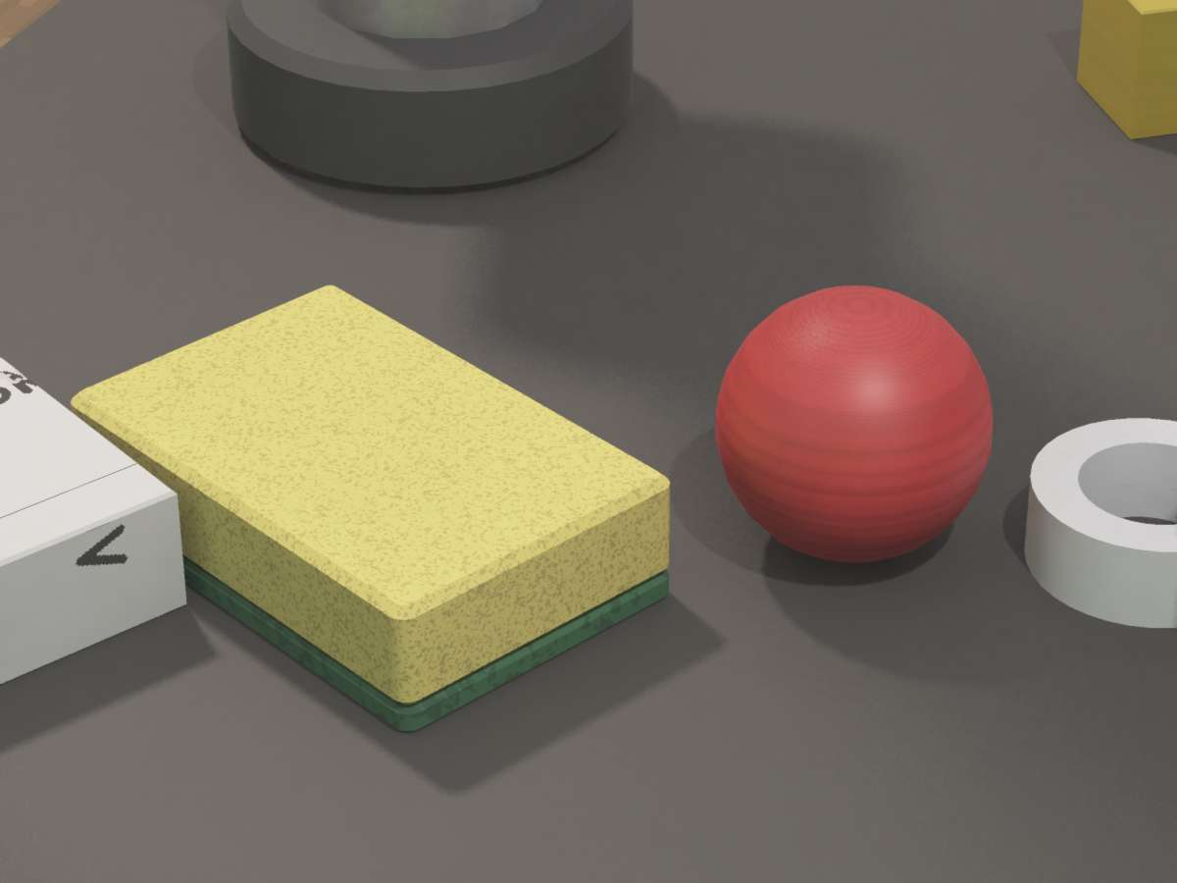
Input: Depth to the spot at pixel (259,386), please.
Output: roughly 70.0 cm
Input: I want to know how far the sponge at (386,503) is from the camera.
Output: roughly 66.0 cm
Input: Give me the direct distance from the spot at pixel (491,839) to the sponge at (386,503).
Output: roughly 8.0 cm
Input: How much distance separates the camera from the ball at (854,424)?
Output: roughly 65.7 cm
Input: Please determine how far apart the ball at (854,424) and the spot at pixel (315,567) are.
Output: roughly 11.2 cm
